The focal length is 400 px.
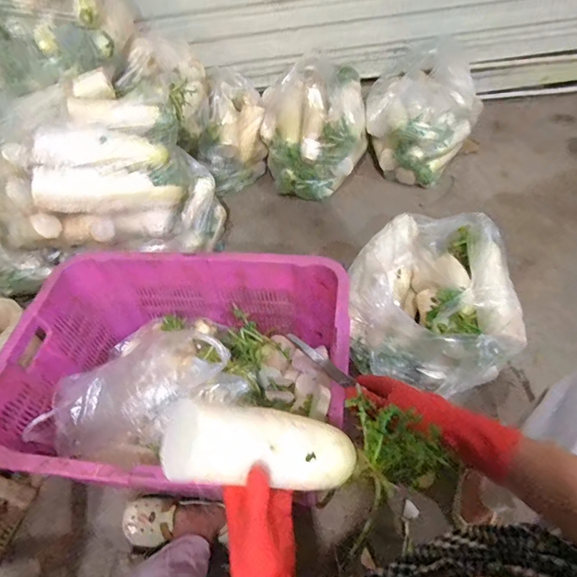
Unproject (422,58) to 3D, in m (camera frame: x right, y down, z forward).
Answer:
(0.479, -0.823, 1.464)

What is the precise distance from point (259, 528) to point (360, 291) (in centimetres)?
66.7

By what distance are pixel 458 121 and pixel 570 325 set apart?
0.72 meters

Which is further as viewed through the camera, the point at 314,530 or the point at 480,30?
the point at 480,30

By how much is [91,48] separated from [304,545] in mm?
1265

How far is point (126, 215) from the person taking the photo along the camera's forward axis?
986mm

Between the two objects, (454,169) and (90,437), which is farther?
(454,169)

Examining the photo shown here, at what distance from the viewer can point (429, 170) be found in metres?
1.42

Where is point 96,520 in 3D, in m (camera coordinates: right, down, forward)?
(-0.423, 0.514, 0.880)

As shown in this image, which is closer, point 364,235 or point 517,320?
point 517,320

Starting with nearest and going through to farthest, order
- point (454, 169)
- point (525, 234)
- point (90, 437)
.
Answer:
1. point (90, 437)
2. point (525, 234)
3. point (454, 169)

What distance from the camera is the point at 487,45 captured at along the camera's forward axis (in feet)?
5.37

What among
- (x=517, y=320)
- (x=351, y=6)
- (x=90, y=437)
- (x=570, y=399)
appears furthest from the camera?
(x=351, y=6)

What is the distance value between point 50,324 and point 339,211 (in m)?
0.94

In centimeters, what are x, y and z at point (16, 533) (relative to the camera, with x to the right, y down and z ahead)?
(-59.7, 53.7, 87.4)

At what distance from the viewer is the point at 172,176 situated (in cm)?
99.9

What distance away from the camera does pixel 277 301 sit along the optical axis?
985mm

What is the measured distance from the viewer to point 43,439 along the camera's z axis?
833 millimetres

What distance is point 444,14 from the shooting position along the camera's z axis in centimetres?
161.5

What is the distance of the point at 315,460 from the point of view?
1.277 feet

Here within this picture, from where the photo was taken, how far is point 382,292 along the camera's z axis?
91.1cm

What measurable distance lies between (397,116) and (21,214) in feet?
3.70

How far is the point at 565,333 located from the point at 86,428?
117.5 cm
